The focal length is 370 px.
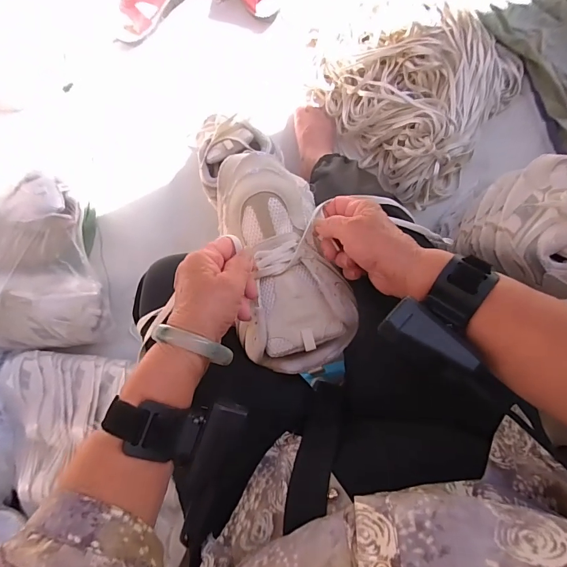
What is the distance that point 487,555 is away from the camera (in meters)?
0.177

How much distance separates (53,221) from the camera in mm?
703

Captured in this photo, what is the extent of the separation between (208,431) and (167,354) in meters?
0.069

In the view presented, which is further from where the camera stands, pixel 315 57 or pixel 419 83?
pixel 315 57

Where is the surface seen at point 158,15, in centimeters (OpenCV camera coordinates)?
(-28.2, -60.6, 85.2)

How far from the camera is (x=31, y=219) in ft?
2.267

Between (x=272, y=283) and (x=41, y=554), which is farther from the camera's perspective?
(x=272, y=283)

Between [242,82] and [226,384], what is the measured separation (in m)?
0.767

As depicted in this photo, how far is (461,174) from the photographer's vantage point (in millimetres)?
758

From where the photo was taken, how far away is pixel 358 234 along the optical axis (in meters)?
0.318

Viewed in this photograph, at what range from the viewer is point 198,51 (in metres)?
0.877

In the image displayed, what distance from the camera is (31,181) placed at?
0.693 metres

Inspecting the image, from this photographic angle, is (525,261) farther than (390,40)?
No

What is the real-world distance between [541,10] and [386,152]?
0.426 metres

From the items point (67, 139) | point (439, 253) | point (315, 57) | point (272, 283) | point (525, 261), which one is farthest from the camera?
point (67, 139)

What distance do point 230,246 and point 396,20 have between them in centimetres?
69.0

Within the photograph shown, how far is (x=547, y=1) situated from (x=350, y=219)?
82.0cm

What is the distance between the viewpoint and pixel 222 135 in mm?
583

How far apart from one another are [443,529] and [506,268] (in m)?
0.369

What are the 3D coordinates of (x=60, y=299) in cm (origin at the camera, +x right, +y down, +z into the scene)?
(-42.3, 3.0, 72.1)

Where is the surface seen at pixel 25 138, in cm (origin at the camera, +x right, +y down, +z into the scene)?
(-58.5, -32.9, 86.4)

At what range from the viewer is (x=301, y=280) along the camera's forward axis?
0.372 m

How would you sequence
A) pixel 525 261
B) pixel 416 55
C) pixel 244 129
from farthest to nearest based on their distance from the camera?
pixel 416 55 → pixel 244 129 → pixel 525 261
